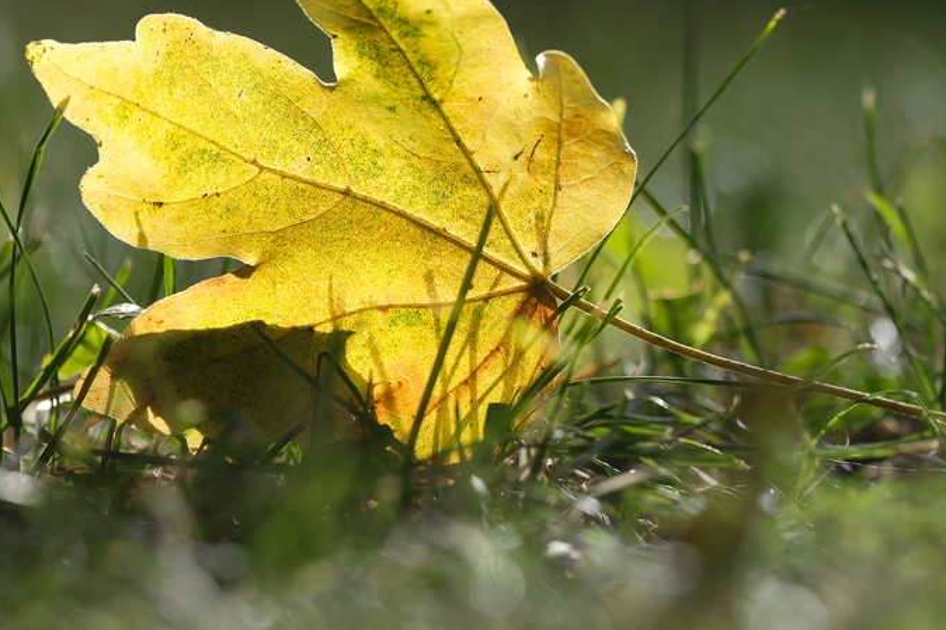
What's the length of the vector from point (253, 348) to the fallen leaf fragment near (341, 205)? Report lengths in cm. Around 2.0cm.
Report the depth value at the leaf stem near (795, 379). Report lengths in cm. That's 24.2cm.
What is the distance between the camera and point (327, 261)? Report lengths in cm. About 23.4cm.
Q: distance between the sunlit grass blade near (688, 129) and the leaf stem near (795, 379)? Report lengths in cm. That's roughly 4.0cm.
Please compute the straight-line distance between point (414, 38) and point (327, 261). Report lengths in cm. Roughly 2.9cm in a straight line.
